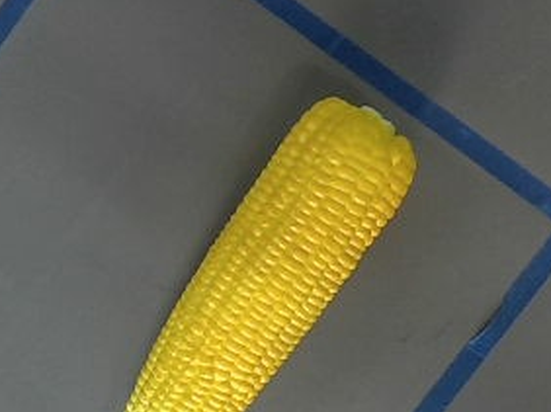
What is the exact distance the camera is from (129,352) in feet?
1.240

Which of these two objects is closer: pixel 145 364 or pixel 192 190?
pixel 145 364

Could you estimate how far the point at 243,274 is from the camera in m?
0.334

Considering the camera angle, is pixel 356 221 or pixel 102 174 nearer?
pixel 356 221

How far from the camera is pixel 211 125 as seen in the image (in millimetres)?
380

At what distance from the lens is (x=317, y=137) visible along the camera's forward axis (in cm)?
33.7

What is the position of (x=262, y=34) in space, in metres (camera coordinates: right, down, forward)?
(-0.006, -0.070, 0.381)

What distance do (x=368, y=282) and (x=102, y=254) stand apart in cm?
11.2

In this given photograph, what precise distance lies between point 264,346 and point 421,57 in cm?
13.6

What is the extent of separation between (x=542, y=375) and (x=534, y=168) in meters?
0.085

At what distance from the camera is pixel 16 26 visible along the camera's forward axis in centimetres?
38.2

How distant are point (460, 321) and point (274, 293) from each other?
8.9cm

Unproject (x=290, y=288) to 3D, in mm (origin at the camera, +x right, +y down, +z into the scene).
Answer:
(5, 30, 334)

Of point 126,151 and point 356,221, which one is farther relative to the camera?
point 126,151

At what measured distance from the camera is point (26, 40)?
0.382 metres

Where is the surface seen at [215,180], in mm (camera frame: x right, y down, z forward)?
(-25, -10, 380)

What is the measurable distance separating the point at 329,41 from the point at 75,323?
158 millimetres

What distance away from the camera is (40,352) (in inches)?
14.89

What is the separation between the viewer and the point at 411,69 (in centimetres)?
38.0

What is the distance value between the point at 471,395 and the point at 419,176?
0.307 ft

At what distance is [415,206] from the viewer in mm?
378
